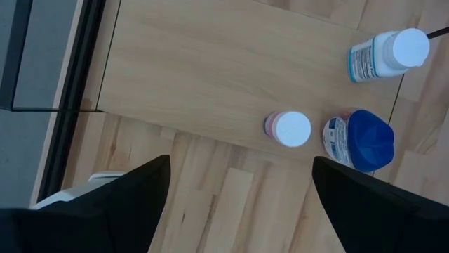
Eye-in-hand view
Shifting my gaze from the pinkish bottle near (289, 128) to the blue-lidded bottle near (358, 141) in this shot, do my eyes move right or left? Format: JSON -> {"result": "right"}
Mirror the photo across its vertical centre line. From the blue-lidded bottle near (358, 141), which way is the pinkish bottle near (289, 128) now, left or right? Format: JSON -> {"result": "right"}
